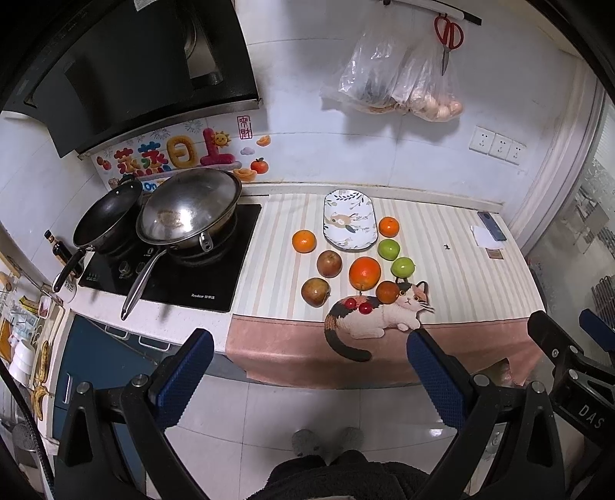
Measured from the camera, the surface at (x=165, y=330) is 51 cm away.
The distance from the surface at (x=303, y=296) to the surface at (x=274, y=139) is 49 cm.
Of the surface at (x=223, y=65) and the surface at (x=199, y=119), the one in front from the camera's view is the surface at (x=223, y=65).
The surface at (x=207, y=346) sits 11 cm from the camera.
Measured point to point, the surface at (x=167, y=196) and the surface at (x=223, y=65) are 36 cm apart.
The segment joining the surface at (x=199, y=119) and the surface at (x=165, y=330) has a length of 64 cm.
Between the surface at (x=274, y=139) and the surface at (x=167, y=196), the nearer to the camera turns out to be the surface at (x=167, y=196).
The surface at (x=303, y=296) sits 53 cm from the camera.
